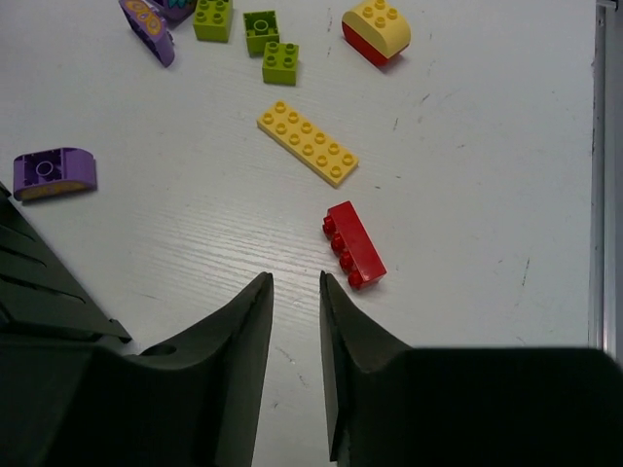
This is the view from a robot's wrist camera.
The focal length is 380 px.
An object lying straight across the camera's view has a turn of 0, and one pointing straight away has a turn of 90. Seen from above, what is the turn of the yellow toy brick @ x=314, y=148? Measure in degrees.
41
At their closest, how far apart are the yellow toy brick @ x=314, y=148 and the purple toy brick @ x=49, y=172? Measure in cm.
14.4
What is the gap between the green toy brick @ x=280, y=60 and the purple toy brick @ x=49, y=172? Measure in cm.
16.8
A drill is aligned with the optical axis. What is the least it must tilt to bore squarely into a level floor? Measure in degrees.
19
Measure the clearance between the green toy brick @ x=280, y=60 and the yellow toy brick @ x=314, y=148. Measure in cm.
3.1
